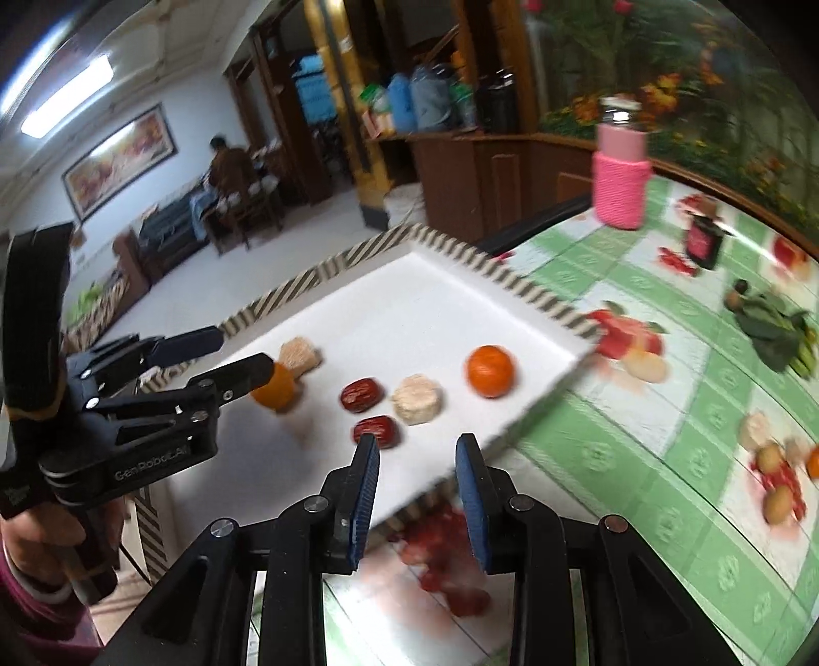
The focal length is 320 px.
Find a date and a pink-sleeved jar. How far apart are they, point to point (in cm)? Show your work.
Date: pixel (362, 394), depth: about 20.2 cm
Pink-sleeved jar: pixel (621, 167), depth: about 27.2 cm
Offset across the image: about 39.5 cm
Depth offset = 27.2 - 20.2 = 7.0 cm
Distance = sqrt(offset across the image^2 + depth offset^2) = sqrt(39.5^2 + 7.0^2) = 40.1 cm
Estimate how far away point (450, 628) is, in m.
0.119
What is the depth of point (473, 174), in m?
1.202
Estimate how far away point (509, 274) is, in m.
0.231
